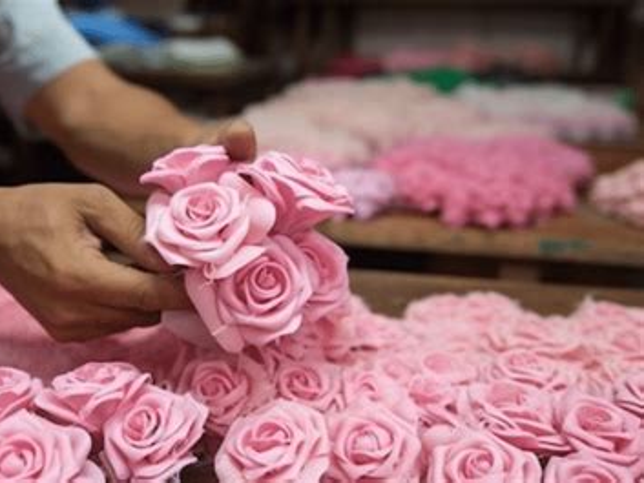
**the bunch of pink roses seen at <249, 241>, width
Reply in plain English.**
It's about 15.0 centimeters across.

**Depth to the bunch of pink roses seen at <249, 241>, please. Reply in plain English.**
The bunch of pink roses seen at <249, 241> sits about 88.1 centimeters away.

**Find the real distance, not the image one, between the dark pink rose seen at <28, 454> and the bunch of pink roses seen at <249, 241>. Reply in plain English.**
It comes to 20.6 centimeters.

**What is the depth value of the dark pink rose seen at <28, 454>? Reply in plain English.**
Roughly 82.5 centimeters.

